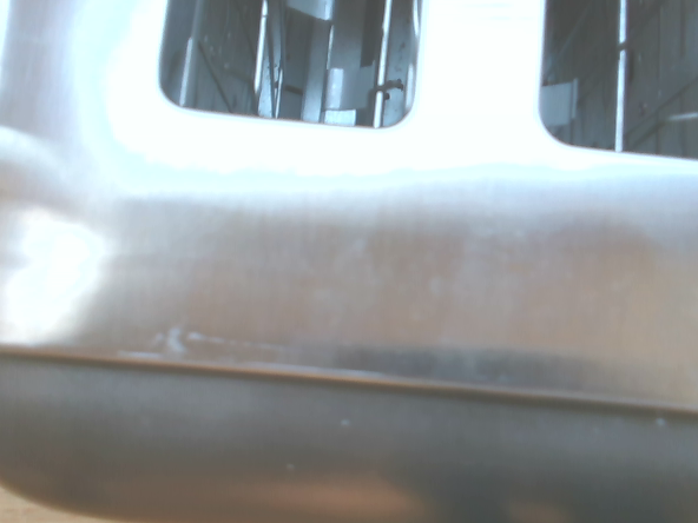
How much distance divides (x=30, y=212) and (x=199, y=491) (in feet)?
0.152

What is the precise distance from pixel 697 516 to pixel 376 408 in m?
0.048

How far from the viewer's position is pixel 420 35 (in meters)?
0.107

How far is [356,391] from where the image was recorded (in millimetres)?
99

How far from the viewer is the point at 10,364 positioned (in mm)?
99

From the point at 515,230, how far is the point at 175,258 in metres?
0.048

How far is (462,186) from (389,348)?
25 millimetres

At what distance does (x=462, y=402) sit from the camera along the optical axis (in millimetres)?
99

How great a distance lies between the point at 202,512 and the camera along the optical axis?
0.354 ft

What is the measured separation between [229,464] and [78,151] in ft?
0.161

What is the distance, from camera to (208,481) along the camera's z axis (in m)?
0.103

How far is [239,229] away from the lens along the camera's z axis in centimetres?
10.1

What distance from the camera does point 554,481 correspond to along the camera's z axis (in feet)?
0.329

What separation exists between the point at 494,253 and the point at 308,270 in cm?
2.6

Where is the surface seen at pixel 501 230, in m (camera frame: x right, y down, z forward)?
(0.022, -0.004, 0.101)

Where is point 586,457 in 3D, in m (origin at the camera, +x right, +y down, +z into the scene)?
(0.033, 0.027, 0.099)

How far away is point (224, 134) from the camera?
0.103 metres

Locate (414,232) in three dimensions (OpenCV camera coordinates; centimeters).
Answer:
(0.9, -0.4, 10.1)
